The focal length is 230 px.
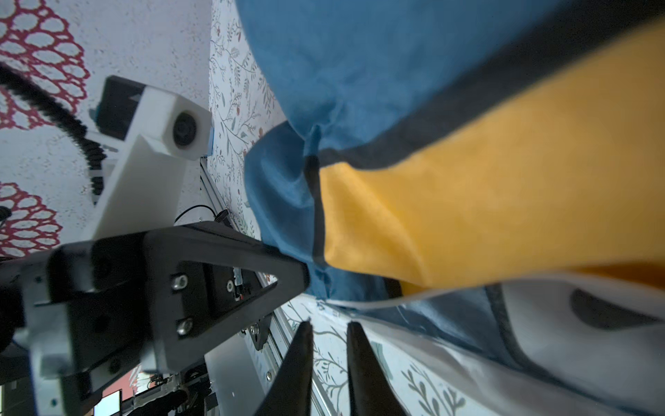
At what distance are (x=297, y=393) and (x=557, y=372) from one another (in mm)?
88

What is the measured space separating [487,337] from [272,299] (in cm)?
9.4

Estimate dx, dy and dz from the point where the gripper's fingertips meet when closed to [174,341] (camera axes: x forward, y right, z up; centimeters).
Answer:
(0.8, -7.0, -0.6)

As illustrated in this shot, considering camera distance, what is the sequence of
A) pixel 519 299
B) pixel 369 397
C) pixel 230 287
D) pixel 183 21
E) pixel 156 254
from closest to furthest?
pixel 369 397, pixel 519 299, pixel 156 254, pixel 230 287, pixel 183 21

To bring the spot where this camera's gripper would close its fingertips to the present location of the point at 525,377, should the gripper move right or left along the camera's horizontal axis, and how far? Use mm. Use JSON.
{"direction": "right", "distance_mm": 70}

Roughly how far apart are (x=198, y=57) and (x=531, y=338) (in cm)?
54.7

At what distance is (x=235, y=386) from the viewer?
0.408 metres

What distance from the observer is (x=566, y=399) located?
0.077 m

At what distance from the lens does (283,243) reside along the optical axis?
11.3 centimetres

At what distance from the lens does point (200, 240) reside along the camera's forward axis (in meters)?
0.111

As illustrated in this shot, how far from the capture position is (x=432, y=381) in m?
0.117

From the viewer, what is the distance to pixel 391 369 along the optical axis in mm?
137

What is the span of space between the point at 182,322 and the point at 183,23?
0.482 metres

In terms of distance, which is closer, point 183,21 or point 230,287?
point 230,287

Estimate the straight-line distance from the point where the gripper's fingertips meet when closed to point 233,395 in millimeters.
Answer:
460

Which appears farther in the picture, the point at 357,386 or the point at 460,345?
the point at 460,345

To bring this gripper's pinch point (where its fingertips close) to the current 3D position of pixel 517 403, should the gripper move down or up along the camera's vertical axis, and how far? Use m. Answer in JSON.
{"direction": "down", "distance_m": 0.018}

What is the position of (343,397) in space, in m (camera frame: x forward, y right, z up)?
(0.173, 0.010, -0.133)

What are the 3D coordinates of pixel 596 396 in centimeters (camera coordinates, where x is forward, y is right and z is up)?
(7.2, 8.3, -5.5)

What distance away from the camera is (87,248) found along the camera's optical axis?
89 mm

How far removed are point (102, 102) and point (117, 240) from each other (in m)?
0.072

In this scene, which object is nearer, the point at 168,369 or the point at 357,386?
the point at 357,386

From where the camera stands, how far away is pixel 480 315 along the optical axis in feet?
0.309

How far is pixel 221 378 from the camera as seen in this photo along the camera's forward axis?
500 millimetres

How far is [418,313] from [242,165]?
28.4cm

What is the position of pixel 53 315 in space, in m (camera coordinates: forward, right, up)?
(0.084, -0.100, -0.037)

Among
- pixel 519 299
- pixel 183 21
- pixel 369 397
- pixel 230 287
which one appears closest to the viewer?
pixel 369 397
